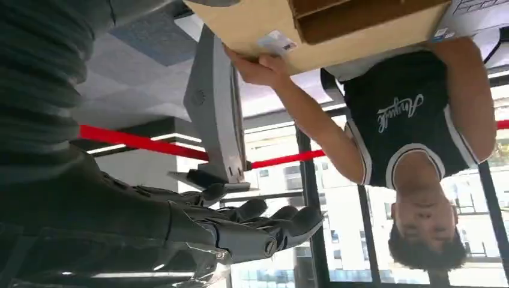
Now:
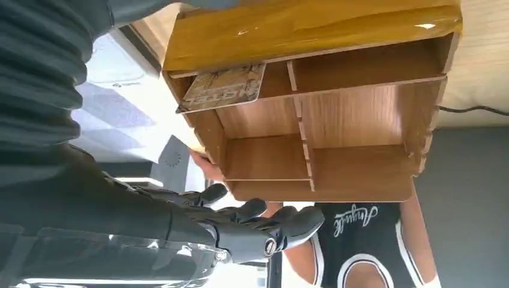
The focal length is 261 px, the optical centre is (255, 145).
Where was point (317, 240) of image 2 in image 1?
[362, 140]
